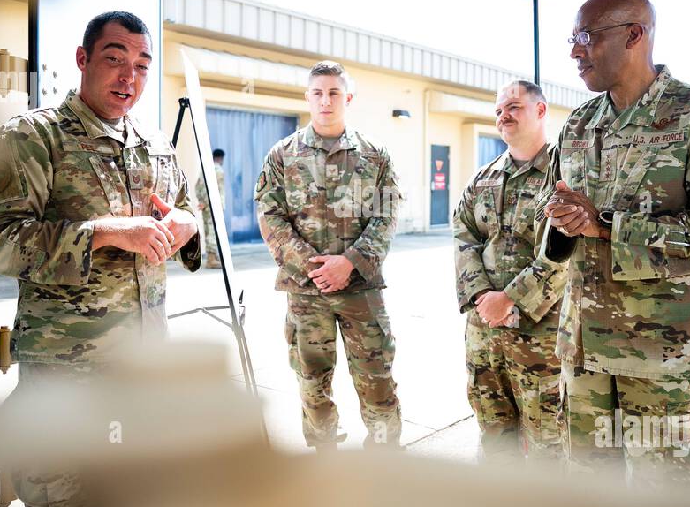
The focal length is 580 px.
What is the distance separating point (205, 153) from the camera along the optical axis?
256 cm

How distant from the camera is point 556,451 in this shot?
2.35 meters

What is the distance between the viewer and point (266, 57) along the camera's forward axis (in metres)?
11.9

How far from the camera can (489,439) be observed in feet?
8.32

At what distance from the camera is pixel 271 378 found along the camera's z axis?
4225 mm

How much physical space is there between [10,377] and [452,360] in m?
3.11

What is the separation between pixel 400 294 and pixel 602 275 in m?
5.70

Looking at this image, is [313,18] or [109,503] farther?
[313,18]

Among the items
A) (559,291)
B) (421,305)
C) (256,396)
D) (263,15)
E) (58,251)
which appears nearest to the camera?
(58,251)

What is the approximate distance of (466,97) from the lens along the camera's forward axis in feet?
53.4

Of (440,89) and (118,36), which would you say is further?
(440,89)

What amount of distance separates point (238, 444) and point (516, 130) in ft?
6.41

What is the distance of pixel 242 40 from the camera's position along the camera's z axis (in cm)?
1111

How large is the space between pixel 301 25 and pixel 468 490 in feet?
36.0

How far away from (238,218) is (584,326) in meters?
10.6

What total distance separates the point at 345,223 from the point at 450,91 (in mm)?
14574

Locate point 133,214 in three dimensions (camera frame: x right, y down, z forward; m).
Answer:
(-0.68, -0.13, 1.95)

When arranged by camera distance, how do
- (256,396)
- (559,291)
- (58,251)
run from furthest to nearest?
(256,396) > (559,291) > (58,251)

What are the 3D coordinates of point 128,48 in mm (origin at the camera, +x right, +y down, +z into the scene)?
(-674, -645, 1869)

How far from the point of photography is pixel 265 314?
6.33 m

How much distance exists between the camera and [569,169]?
79.1 inches

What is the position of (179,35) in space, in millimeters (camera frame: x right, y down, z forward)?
(-2877, -3833, 10406)

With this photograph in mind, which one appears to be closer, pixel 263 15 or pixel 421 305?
pixel 421 305
